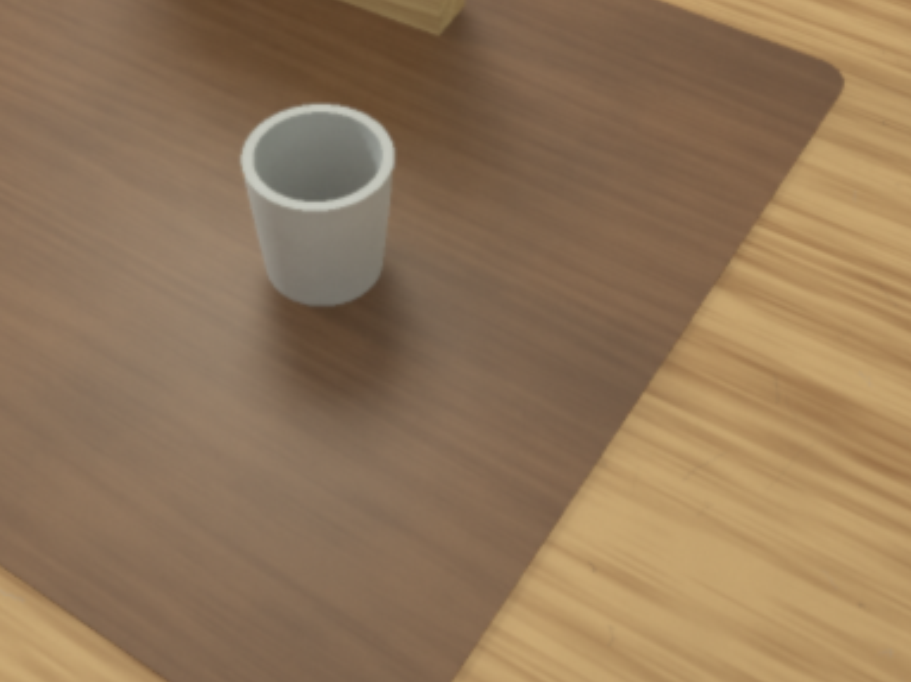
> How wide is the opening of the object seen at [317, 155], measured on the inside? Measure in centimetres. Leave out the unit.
4.6
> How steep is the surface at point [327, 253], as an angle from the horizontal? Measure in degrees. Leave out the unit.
85
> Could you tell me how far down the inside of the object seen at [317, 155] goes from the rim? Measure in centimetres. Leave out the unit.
5.0
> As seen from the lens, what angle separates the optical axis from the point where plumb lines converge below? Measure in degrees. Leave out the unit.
38
